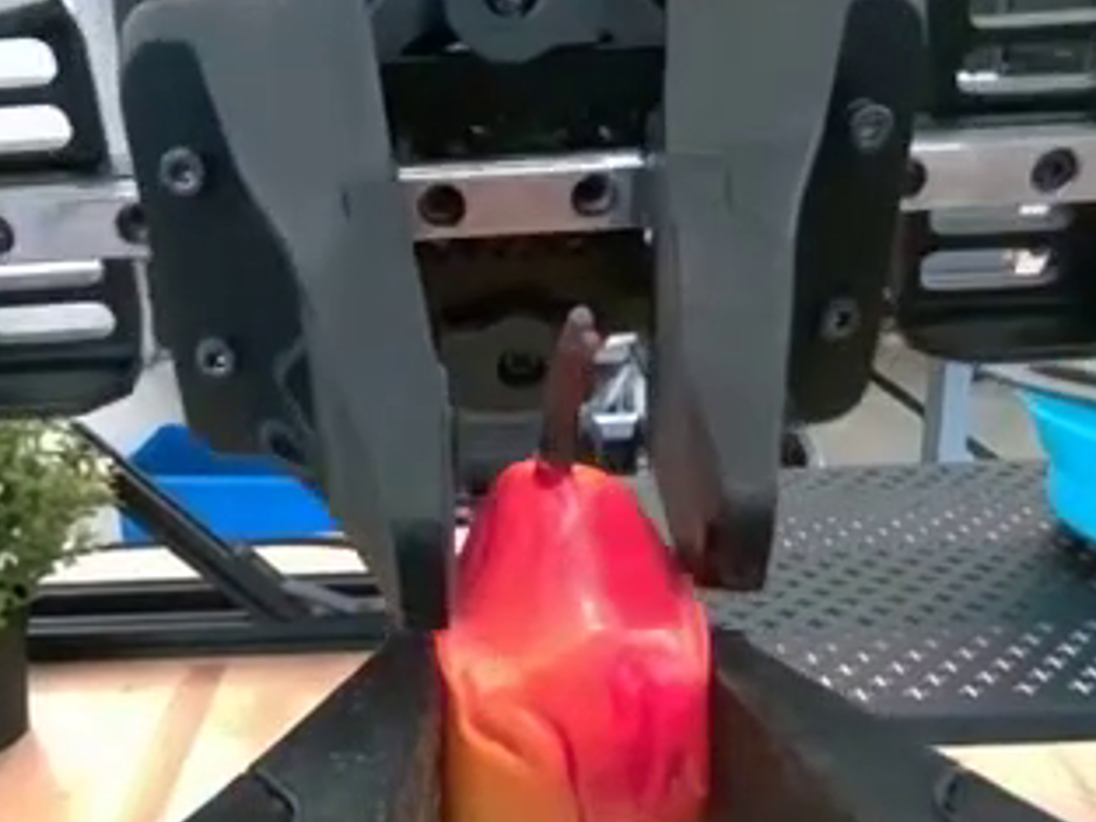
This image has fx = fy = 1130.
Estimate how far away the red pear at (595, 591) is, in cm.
10.1
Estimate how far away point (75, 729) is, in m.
0.60
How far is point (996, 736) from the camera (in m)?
0.33
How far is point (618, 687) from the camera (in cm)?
9.3
